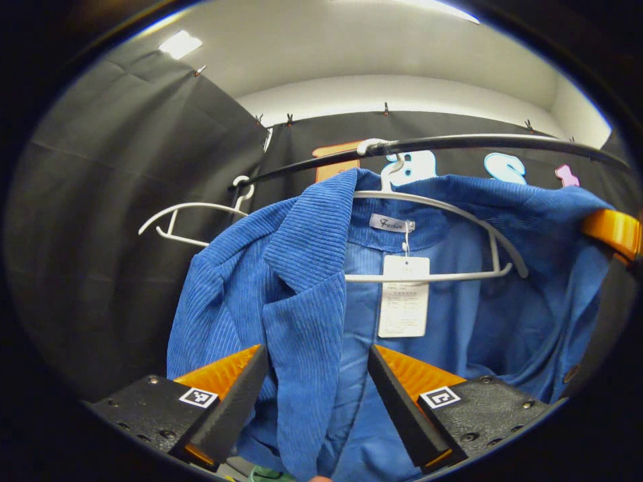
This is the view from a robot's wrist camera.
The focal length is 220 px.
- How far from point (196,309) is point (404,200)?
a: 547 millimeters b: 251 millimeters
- b
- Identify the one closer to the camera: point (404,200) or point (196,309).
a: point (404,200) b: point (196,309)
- b
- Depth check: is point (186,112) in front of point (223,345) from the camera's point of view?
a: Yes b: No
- b
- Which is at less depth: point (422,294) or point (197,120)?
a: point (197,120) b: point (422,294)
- b
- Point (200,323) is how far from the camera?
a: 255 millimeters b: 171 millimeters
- b
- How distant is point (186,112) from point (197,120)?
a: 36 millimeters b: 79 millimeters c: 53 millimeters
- b
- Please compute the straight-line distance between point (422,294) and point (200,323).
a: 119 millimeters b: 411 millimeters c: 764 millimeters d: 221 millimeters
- d
